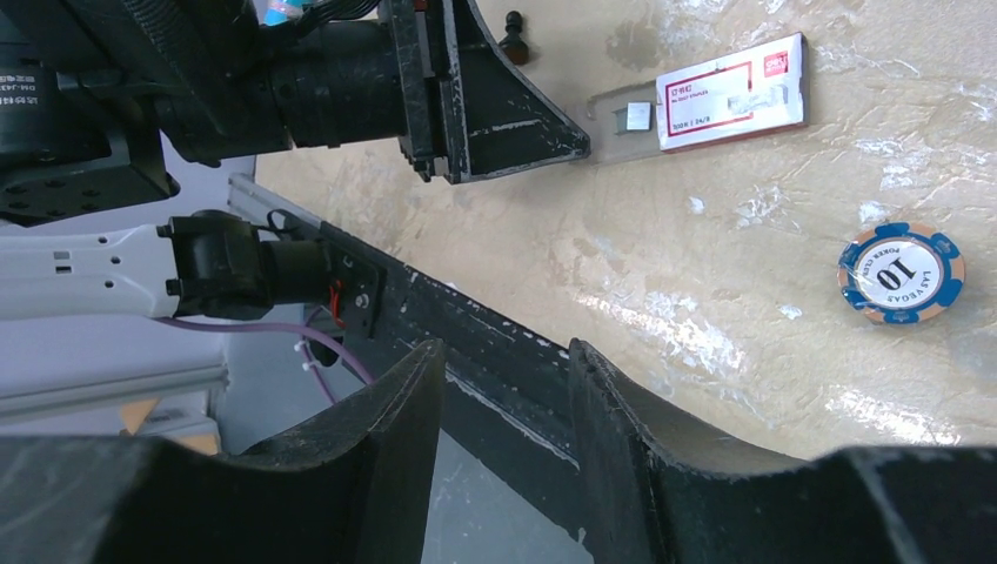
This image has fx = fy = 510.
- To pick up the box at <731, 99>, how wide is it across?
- around 4.0 cm
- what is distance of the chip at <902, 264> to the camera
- around 19.5 cm
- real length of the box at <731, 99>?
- around 6.8 cm
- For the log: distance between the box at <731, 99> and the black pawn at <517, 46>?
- around 14.6 cm
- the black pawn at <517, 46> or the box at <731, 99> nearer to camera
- the box
